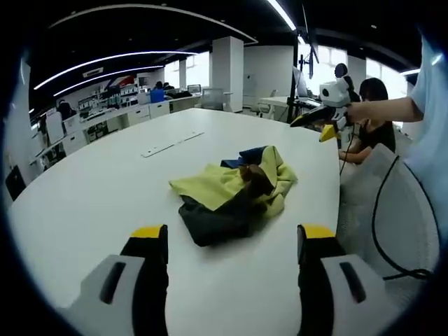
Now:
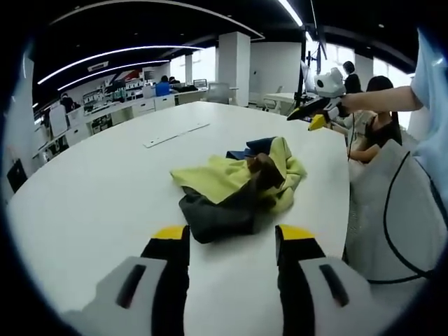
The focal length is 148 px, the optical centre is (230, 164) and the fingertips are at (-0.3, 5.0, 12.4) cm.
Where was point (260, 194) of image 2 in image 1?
[252, 201]
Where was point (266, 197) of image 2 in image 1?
[258, 204]
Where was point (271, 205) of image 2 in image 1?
[263, 211]
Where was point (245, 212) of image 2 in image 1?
[239, 218]
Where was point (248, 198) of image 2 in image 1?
[241, 205]
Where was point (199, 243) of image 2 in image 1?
[198, 246]
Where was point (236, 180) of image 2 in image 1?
[230, 188]
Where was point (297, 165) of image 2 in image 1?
[288, 172]
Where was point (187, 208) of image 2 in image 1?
[186, 216]
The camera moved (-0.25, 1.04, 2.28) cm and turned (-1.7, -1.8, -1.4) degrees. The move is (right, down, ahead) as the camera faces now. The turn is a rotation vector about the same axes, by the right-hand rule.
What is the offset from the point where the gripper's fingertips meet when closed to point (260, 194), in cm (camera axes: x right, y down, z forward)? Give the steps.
In image 1: (252, 201)
Lens distortion: small
Without the rotation = (252, 201) rotated by (1.7, 1.8, 1.4) degrees = (256, 197)
Disparity in x = 256 - 260 = -4 px, too small to triangulate
Depth ≈ 21.7 cm
Right of the camera ≈ 4.4 cm
Down from the camera ≈ 4.6 cm
Offset = (right, down, depth) - fingertips = (4.4, 4.6, 21.7) - (-0.3, 5.0, 12.4) = (4.7, -0.4, 9.3) cm
Would closing now pinch that exact spot? no
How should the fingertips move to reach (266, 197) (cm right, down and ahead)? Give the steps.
In image 1: (258, 204)
Lens distortion: small
Without the rotation = (258, 204) rotated by (1.7, 1.8, 1.4) degrees = (262, 200)
Disparity in x = 262 - 266 = -4 px, too small to triangulate
Depth ≈ 23.0 cm
Right of the camera ≈ 5.7 cm
Down from the camera ≈ 5.3 cm
Offset = (right, down, depth) - fingertips = (5.7, 5.3, 23.0) - (-0.3, 5.0, 12.4) = (6.0, 0.3, 10.6) cm
Would closing now pinch that exact spot? no
